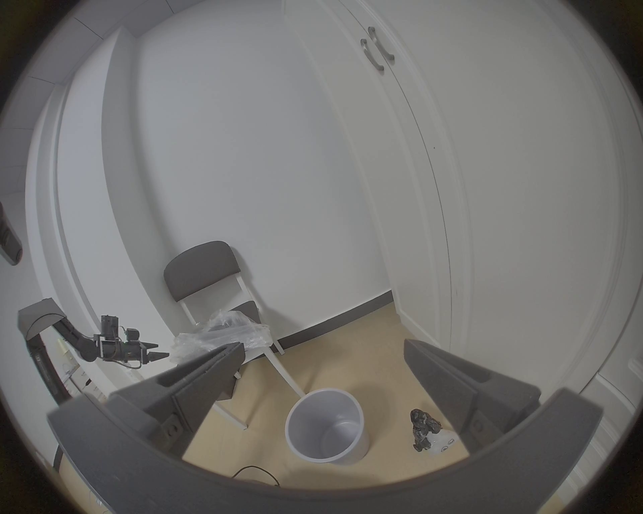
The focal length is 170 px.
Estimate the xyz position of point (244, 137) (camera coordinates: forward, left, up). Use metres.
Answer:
(0.716, 0.388, 0.605)

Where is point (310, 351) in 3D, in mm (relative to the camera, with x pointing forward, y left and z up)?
(956, 64, -551)

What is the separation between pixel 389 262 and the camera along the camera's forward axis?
28.67 inches

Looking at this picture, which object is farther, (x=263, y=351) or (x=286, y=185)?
(x=286, y=185)

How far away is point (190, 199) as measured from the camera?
2.430ft

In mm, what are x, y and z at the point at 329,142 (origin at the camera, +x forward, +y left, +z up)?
(796, -38, 598)

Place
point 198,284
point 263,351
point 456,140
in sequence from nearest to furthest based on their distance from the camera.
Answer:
point 456,140, point 263,351, point 198,284

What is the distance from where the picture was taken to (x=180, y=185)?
27.97 inches

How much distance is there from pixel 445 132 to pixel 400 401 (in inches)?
32.72

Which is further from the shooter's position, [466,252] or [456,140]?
[466,252]

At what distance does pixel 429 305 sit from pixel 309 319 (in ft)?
2.271

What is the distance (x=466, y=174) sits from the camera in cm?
23.5

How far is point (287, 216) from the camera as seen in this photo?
2.805ft

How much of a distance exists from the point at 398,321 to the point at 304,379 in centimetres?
60.4

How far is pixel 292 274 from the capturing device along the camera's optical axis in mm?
934

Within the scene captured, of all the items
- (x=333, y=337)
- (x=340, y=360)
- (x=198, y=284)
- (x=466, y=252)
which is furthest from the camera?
(x=333, y=337)

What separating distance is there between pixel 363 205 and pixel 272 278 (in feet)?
2.080

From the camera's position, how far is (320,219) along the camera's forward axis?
888 mm

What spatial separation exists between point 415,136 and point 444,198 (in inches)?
5.85

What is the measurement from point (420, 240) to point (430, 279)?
0.425 ft

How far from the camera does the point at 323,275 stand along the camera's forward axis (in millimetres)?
965

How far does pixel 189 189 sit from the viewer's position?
28.61 inches

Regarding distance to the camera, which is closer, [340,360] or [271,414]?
[271,414]
